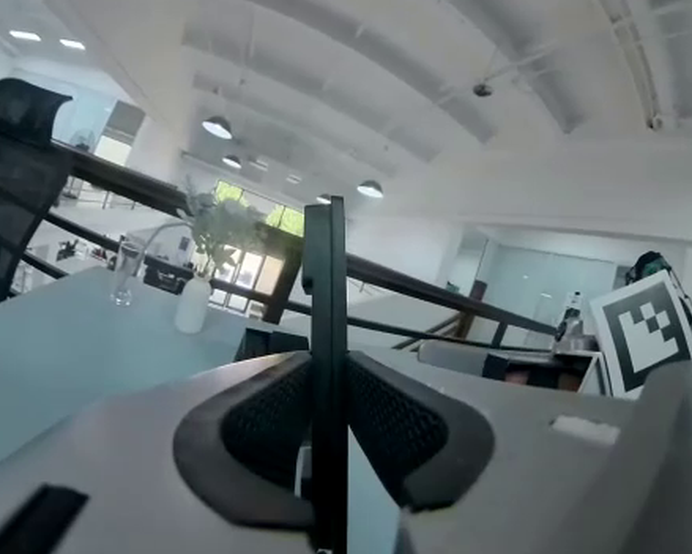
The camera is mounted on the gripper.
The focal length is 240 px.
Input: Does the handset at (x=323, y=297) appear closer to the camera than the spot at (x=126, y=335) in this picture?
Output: yes
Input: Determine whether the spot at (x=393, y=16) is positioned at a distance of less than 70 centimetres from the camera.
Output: no
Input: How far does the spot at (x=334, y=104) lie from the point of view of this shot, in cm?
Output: around 365.6 centimetres
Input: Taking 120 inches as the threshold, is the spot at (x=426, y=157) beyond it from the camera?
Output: yes
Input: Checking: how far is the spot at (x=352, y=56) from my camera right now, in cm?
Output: around 251.5 centimetres
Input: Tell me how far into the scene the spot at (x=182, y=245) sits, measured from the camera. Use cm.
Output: around 620.4 centimetres
